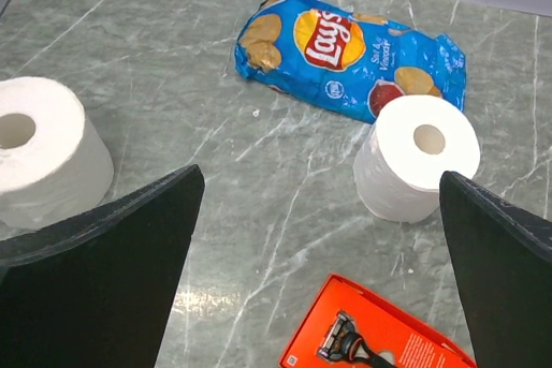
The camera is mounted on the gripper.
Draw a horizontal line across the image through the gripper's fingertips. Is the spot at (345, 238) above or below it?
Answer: below
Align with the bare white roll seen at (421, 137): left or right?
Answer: right
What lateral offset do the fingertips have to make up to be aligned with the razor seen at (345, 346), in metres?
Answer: 0.015 right
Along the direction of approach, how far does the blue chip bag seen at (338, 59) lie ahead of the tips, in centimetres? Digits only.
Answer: 32.6
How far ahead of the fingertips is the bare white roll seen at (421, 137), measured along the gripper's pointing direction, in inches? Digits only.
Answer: 7.6
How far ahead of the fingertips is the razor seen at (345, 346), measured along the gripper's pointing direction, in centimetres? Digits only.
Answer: 1.2
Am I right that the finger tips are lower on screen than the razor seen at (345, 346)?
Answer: no
